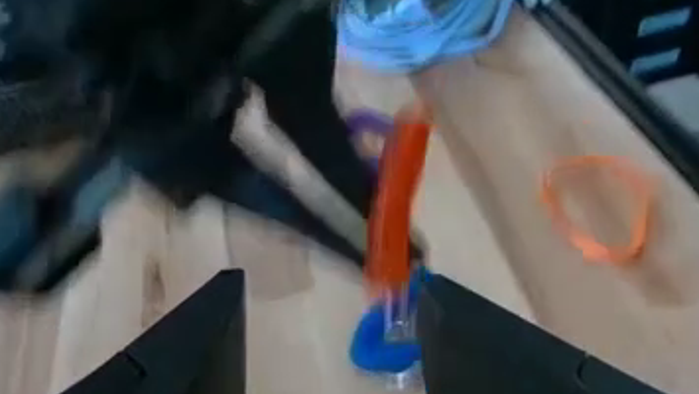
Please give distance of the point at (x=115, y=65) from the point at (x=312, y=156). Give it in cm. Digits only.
6.1

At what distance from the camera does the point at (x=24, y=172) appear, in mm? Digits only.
416

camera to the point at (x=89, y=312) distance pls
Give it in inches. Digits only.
12.4

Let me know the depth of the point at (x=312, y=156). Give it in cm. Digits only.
18.7

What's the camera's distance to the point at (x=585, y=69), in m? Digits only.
0.401

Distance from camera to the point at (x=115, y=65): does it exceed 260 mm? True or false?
False.

